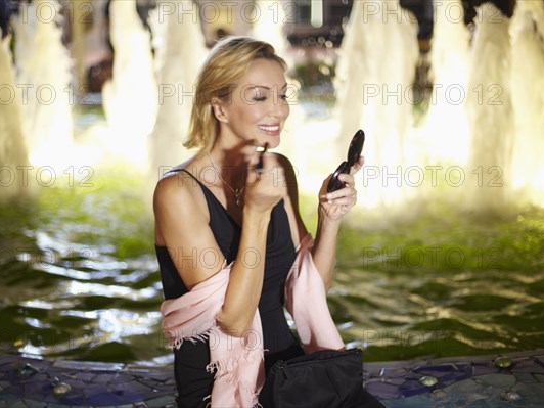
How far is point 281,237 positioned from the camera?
2.82m

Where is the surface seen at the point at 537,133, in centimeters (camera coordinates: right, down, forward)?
(258, -69, 741)

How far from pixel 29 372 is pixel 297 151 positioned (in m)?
5.08

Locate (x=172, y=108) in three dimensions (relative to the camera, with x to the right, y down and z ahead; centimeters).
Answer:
(-104, -99, 784)

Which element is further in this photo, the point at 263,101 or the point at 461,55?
the point at 461,55

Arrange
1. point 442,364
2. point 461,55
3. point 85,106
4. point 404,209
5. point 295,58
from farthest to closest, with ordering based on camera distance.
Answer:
point 295,58 > point 85,106 > point 461,55 > point 404,209 > point 442,364

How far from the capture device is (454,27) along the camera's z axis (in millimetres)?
9887

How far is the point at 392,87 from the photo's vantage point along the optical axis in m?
7.47

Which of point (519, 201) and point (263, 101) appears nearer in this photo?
point (263, 101)

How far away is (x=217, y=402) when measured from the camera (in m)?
2.54

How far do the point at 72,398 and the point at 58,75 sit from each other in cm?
678

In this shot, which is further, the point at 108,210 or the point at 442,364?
the point at 108,210

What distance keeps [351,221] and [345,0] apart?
15.0 meters

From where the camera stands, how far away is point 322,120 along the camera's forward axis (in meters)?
13.2

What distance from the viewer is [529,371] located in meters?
3.76

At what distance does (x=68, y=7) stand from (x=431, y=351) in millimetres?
18321

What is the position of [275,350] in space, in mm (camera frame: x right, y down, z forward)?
(13, 528, 2731)

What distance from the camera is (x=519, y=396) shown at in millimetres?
3503

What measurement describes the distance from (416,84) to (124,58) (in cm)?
719

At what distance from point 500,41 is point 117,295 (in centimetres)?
437

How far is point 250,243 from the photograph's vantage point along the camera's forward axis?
2.38 meters

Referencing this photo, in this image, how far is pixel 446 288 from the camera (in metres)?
5.42

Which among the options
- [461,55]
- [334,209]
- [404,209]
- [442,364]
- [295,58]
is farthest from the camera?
[295,58]
